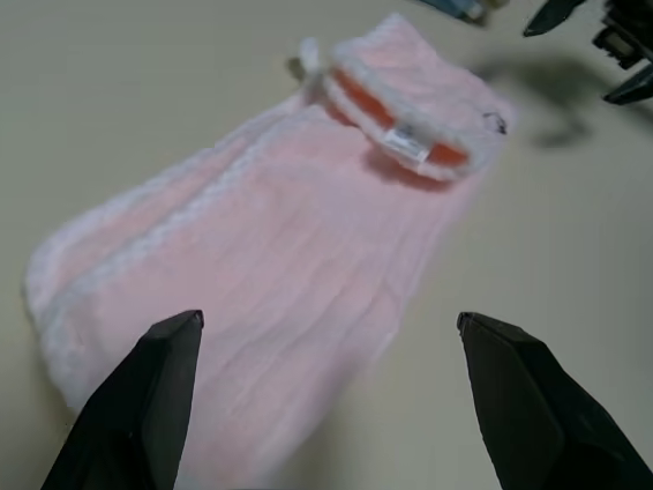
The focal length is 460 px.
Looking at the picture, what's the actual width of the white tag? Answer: 0.016 m
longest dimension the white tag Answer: 0.026 m
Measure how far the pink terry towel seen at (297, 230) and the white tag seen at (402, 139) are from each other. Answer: 0.086 m
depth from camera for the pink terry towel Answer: 0.214 m
